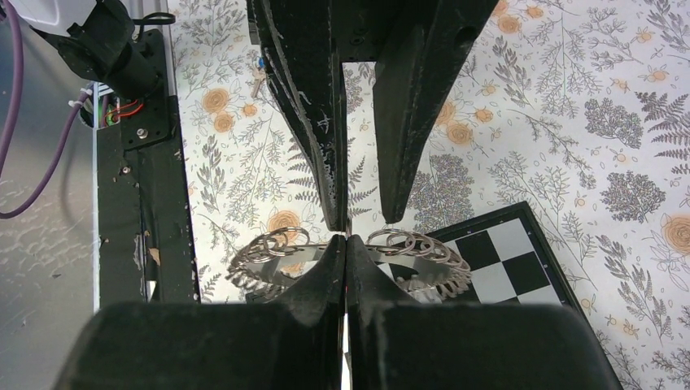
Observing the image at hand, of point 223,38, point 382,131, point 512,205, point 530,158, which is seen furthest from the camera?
point 223,38

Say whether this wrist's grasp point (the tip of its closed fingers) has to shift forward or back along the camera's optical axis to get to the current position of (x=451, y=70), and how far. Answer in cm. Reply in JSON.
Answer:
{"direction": "back", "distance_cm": 3.4}

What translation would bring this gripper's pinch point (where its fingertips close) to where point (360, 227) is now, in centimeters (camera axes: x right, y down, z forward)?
(1.4, 1.5, 25.7)

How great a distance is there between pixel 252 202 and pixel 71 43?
0.257 meters

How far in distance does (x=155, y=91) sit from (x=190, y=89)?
1.94 inches

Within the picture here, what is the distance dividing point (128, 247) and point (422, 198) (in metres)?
0.365

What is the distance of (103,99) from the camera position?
51.9cm

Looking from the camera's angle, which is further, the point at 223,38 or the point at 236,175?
the point at 223,38

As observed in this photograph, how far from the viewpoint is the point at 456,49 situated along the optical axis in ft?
0.364

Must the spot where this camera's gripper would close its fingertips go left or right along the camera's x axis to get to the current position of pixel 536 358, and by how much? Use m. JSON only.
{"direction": "right", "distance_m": 0.017}

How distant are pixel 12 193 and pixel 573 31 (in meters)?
0.789

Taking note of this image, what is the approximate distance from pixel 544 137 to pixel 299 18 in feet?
1.304

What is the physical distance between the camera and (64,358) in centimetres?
40.2

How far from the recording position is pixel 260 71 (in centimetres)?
49.4

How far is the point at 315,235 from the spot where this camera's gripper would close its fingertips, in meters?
0.265

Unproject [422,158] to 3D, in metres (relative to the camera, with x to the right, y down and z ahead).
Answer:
(0.089, -0.048, 0.422)

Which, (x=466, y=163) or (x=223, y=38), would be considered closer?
(x=466, y=163)

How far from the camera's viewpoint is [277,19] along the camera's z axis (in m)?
0.096

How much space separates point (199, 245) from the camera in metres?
0.425

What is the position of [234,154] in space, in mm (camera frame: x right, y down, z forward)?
(-148, -58, 459)

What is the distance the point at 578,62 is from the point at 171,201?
21.36 inches

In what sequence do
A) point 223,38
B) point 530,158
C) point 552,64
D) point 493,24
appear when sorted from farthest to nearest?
1. point 223,38
2. point 493,24
3. point 552,64
4. point 530,158

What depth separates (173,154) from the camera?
47.0 centimetres

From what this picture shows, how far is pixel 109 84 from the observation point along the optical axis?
1.494 ft

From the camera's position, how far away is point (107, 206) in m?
0.456

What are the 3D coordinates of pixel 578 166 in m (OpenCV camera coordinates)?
(0.260, -0.036, 0.393)

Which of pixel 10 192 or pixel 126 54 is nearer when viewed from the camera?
pixel 126 54
